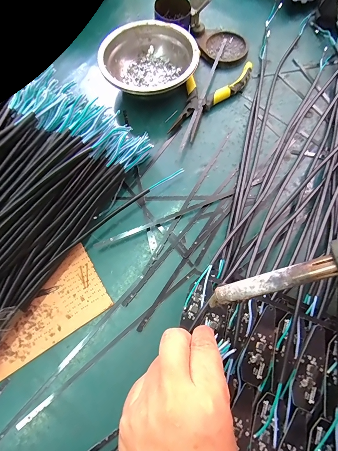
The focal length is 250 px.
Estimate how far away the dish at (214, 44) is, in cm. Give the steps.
Endpoints: (198, 47), (248, 47)
Physical span ≈ 7.4 cm
Span in the image = 248 - 198 = 50 px
Depth = focal length * physical span / span in the image = 250 * 7.4 / 50 = 37.0 cm
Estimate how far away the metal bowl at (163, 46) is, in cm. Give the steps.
Endpoints: (97, 57), (199, 57)
Physical span ≈ 14.4 cm
Span in the image = 199 - 97 = 102 px
Depth = focal length * physical span / span in the image = 250 * 14.4 / 102 = 35.3 cm
